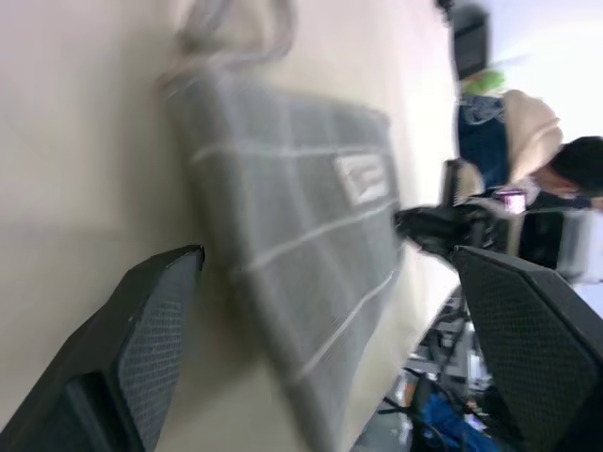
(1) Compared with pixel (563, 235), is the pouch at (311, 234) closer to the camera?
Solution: Yes.
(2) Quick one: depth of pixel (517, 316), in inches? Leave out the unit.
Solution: 3.0
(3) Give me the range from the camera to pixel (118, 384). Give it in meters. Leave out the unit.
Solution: 0.058
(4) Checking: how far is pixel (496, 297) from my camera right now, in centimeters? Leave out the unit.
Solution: 8.4
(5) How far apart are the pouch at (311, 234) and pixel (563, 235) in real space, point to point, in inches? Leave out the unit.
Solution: 8.0
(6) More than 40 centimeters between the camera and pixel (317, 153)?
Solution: No.
